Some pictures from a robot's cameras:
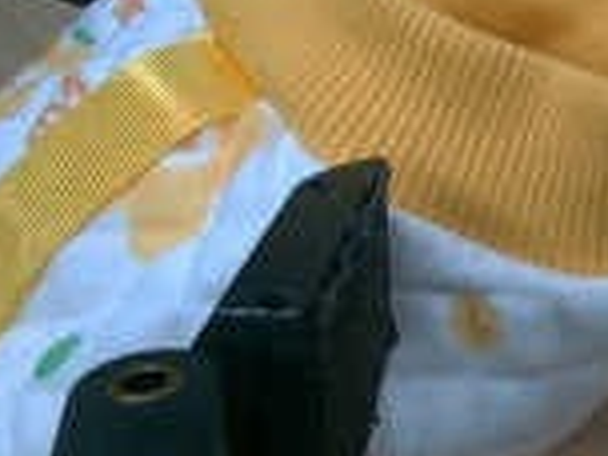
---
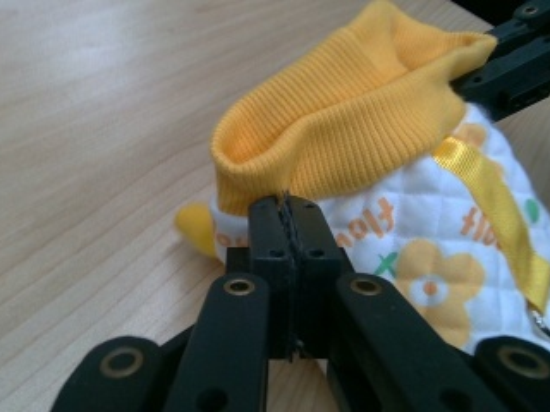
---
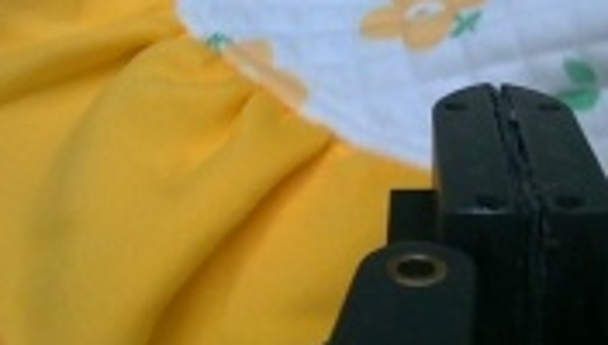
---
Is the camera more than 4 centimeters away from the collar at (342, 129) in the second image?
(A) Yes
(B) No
A
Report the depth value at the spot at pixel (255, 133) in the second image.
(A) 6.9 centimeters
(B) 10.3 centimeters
B
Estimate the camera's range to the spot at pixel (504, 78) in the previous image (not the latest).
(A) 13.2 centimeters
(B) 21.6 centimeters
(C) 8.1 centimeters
A
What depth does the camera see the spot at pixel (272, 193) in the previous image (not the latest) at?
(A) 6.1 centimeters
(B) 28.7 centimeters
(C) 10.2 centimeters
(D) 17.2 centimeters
C
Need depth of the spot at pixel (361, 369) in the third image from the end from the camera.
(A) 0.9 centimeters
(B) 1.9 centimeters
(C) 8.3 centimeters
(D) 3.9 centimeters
C
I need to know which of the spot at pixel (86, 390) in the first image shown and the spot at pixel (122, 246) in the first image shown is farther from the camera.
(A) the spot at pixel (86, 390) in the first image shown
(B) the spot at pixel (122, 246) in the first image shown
B
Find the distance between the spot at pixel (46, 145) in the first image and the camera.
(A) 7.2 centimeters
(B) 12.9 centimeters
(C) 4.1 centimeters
B
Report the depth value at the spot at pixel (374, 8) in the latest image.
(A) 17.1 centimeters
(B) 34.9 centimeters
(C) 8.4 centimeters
A
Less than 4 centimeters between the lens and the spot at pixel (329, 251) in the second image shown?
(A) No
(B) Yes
A
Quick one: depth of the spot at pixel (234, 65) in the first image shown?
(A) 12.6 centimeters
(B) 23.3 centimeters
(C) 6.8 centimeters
A
